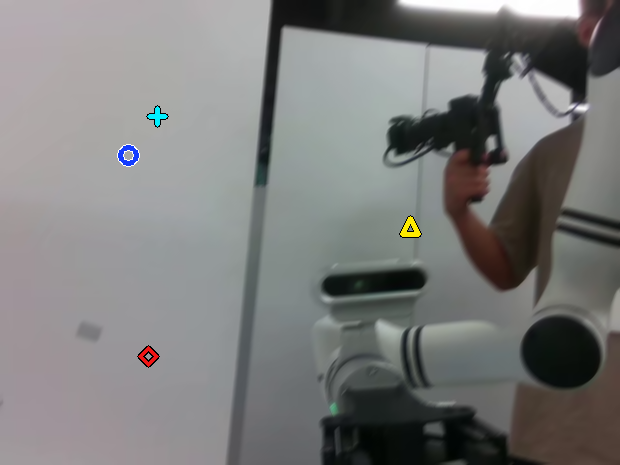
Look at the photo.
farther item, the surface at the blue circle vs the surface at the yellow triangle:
the surface at the yellow triangle
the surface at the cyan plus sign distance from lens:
83 centimeters
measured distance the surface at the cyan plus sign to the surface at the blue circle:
7 centimeters
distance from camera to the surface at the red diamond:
79 centimeters
